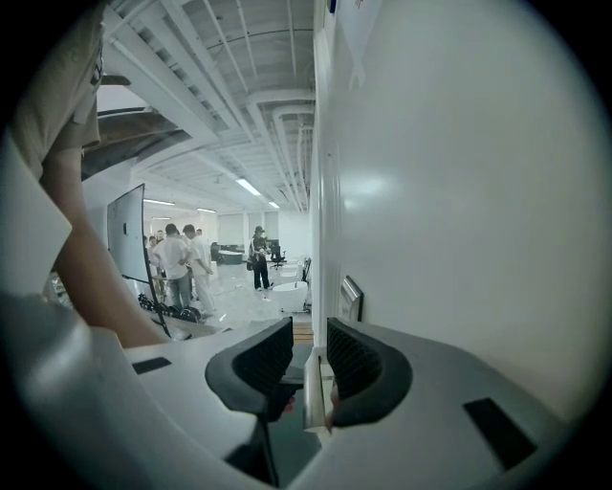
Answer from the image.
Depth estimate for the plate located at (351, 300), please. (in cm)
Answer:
18
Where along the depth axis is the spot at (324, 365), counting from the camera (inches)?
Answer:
8
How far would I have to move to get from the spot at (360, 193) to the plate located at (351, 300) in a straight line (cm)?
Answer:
13
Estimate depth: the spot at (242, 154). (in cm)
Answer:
204
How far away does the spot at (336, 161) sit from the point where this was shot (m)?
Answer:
0.27
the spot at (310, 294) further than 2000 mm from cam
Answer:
yes
